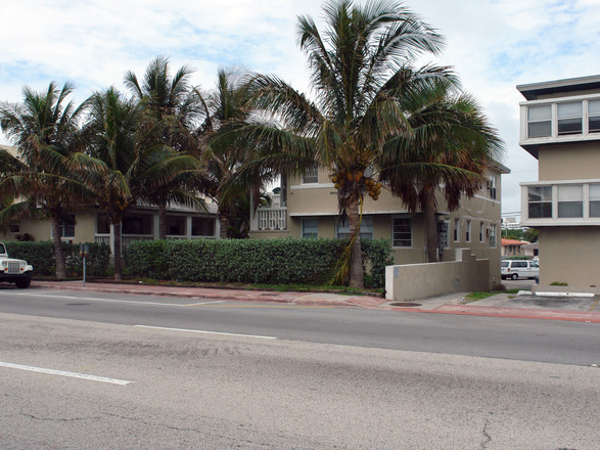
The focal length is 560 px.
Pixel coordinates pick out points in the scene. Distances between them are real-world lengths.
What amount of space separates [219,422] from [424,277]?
48.7 ft

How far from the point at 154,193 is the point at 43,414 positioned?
19725mm

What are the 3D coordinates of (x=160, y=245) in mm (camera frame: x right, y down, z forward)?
(-5987, 901, 23858)

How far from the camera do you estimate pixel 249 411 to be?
570 cm

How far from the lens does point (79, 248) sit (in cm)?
2692

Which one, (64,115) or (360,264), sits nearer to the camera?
(360,264)

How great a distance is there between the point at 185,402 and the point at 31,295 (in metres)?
15.5

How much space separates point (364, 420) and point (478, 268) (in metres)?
23.6

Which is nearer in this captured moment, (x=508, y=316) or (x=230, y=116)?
(x=508, y=316)

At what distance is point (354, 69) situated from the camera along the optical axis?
17589 millimetres

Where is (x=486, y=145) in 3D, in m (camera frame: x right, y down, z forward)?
(5.61, -2.39, 16.92)

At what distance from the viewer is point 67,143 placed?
24311 millimetres

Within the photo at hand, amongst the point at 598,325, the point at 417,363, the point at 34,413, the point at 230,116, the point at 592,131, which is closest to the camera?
the point at 34,413

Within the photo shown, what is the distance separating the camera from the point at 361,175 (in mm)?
18471

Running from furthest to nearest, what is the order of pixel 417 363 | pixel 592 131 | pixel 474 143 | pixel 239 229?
pixel 239 229
pixel 592 131
pixel 474 143
pixel 417 363

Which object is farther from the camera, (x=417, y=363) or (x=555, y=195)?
(x=555, y=195)

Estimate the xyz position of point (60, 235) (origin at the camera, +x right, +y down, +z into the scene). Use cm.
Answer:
(-1235, 55, 2850)

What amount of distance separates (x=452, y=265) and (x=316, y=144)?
28.6 ft

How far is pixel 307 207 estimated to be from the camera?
2601 centimetres

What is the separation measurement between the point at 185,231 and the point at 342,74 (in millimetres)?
21389

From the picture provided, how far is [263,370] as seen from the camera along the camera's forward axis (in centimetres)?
755

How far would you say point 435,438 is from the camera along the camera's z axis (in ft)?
16.4

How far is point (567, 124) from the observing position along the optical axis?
70.7ft
